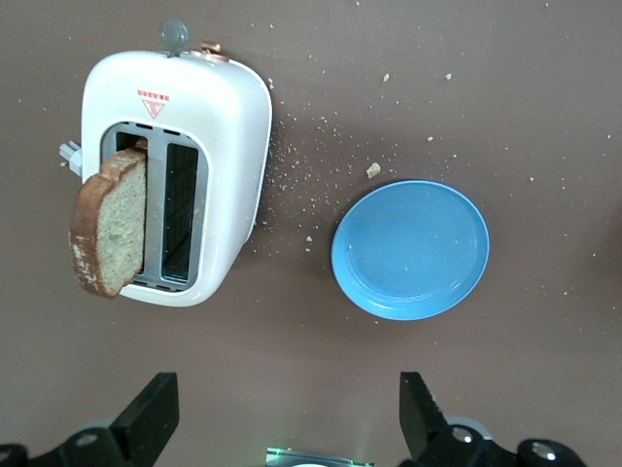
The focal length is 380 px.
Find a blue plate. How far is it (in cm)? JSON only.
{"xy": [411, 245], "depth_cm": 49.3}
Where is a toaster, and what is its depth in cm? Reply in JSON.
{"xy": [199, 106], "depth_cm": 28.3}
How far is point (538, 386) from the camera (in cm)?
58.7
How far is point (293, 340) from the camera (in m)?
0.57
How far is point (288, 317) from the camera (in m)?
0.56
